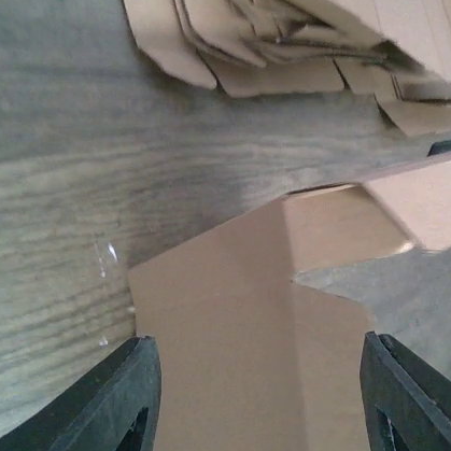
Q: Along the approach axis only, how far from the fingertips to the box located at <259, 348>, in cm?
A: Around 5.5 cm forward.
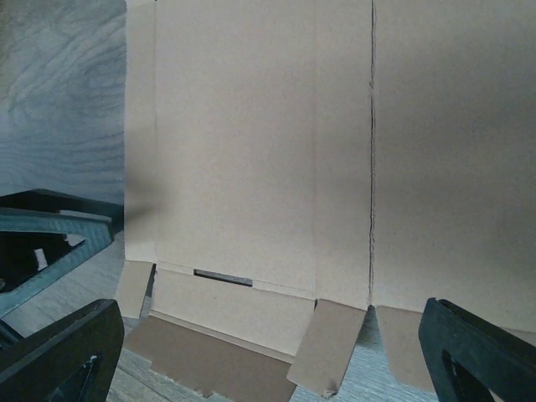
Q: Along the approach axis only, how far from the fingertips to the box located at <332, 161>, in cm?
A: Around 8.3 cm forward.
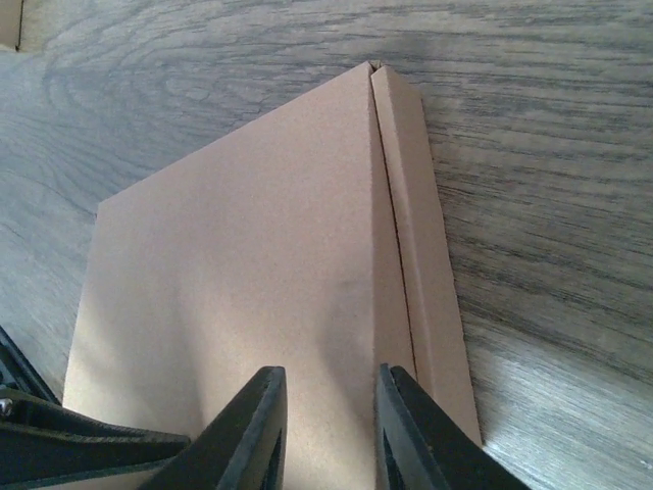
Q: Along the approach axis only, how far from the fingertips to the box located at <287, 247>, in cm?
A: Around 4.5 cm forward.
